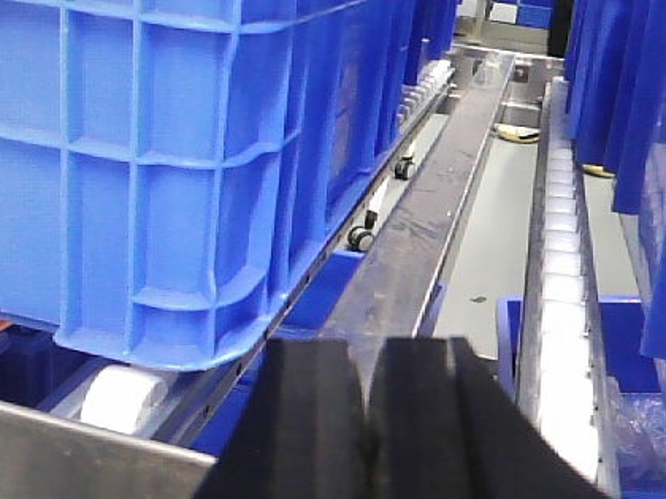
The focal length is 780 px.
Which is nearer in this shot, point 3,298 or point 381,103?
point 3,298

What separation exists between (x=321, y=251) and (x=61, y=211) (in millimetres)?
163

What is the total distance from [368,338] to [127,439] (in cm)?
10.4

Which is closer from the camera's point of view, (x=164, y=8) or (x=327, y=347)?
(x=327, y=347)

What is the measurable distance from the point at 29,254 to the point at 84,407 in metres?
0.062

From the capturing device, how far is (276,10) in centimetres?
27.8

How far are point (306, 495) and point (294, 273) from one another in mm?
299

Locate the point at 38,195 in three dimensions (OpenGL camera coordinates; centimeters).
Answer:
(-10.8, 2.0, -29.4)

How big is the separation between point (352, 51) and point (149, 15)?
182 millimetres

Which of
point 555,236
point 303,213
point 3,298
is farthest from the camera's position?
point 555,236

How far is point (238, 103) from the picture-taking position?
274mm

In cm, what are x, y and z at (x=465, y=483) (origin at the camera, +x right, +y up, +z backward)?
(1.4, -2.4, -8.4)

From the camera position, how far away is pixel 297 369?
0.103 metres

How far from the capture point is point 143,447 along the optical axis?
0.809 feet

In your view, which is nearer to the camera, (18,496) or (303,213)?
(18,496)

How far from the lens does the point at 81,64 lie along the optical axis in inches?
10.51

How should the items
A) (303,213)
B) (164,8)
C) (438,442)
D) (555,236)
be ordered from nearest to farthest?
(438,442) → (164,8) → (303,213) → (555,236)

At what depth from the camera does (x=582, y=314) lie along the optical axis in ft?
1.340

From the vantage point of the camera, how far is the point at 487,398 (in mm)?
97

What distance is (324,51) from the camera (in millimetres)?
354

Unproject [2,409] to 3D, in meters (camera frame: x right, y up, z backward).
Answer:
(-0.103, -0.050, -0.258)

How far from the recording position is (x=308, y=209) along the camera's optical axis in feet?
1.307

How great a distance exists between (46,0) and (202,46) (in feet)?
0.171
